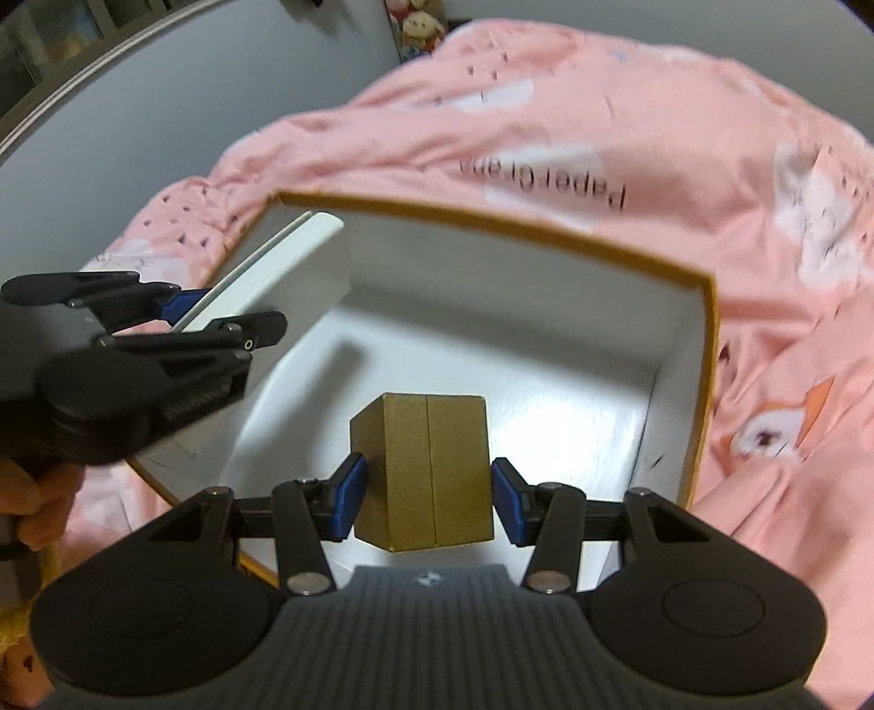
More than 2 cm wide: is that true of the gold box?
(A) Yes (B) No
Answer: A
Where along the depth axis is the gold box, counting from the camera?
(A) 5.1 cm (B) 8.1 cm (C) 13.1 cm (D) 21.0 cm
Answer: C
